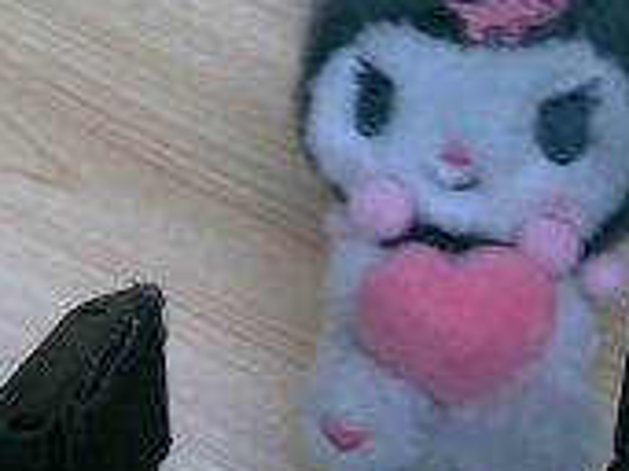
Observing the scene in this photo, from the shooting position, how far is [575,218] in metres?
0.125

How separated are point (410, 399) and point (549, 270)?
2.9 cm

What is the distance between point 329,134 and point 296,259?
1.71 inches

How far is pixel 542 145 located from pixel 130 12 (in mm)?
97

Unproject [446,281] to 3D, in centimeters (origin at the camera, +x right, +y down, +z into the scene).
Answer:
(2.0, 0.7, 12.0)

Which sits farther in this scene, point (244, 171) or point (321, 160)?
point (244, 171)

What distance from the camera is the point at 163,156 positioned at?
175 millimetres

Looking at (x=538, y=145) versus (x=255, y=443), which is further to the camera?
(x=255, y=443)

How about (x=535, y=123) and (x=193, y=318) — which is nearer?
(x=535, y=123)

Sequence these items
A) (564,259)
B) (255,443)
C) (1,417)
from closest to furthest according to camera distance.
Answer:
(1,417), (564,259), (255,443)

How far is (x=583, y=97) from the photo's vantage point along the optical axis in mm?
123

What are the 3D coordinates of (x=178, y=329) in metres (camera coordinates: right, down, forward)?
(-0.029, 0.021, 0.174)

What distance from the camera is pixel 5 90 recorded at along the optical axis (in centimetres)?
17.8

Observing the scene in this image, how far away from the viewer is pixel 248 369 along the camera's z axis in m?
0.172

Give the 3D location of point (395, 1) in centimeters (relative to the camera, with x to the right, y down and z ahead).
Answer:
(1.3, -3.7, 13.1)

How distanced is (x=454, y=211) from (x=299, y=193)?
53mm

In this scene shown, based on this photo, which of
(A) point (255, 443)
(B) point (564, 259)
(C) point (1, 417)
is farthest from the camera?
(A) point (255, 443)

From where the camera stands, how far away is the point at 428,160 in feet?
0.420

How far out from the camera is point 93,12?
0.581ft

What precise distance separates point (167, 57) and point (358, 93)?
5.9cm

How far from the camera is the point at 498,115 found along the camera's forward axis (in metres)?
0.125

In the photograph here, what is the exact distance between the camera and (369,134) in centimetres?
13.2

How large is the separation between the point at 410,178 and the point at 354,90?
0.058 ft
